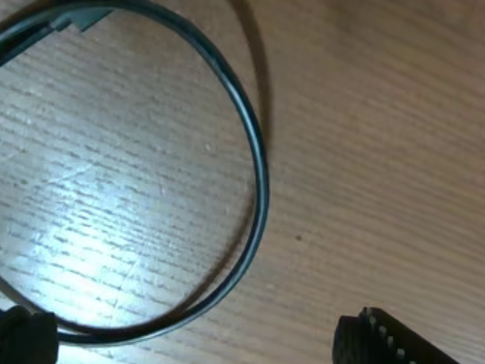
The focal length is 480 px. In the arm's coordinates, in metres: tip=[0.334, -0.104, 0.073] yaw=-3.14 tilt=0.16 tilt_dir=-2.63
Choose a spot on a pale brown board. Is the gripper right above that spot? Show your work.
Pale brown board: at (459, 19)
Going straight down, the gripper lands at: (164, 175)
Error right in the image ≈ 0.100 m
Error up in the image ≈ 0.055 m
Image right, in the arm's axes = (cos(yaw), sin(yaw)) = (cos(-3.14), sin(-3.14)) = (-1.000, -0.002)
Image up, in the arm's axes = (-sin(yaw), cos(yaw)) = (0.002, -1.000)
Move = error right · image right + error up · image up = 0.100 · (-1.000, -0.002) + 0.055 · (0.002, -1.000) = (-0.100, -0.055) m
New position = tip + move = (0.334, -0.104) + (-0.100, -0.055) = (0.234, -0.159) m
Distance to move = √((-0.100)² + (-0.055)²) = 0.114 m
Lined up (within 0.02 m)? 0.114 ≥ 0.02, so no
